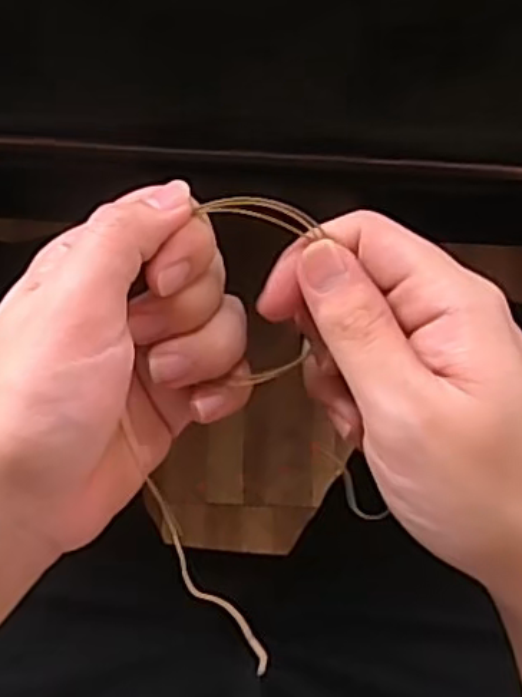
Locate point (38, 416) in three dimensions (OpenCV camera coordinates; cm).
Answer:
(-5.9, 1.8, 21.3)

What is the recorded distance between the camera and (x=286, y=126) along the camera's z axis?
143.3 cm

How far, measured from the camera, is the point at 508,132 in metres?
1.247

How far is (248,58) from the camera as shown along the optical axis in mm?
1371

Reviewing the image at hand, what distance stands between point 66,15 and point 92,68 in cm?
10.1

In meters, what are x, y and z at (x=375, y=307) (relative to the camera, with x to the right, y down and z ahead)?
(0.032, -0.012, 0.236)

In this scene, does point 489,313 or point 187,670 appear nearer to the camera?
point 489,313

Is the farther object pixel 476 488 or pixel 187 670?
pixel 187 670

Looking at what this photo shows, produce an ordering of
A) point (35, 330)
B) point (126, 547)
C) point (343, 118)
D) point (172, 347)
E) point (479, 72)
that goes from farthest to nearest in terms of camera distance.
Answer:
point (343, 118), point (479, 72), point (126, 547), point (172, 347), point (35, 330)

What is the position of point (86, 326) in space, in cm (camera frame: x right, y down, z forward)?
(-4.8, -0.6, 21.8)

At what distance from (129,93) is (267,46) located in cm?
26.1

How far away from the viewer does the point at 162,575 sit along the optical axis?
445mm

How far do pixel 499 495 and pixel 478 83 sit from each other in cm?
114.4

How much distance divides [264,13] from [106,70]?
29.6 cm

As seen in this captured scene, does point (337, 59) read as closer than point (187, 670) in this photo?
No

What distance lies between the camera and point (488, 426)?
0.227 meters

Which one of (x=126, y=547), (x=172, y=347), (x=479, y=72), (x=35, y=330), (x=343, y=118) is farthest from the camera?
(x=343, y=118)

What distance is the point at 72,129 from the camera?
1418 mm

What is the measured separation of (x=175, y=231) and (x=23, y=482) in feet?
0.271

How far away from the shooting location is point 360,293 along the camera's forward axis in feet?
0.781

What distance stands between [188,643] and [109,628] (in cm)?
4.3

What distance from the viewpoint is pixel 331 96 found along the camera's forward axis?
1.385 meters

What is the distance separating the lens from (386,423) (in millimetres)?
231
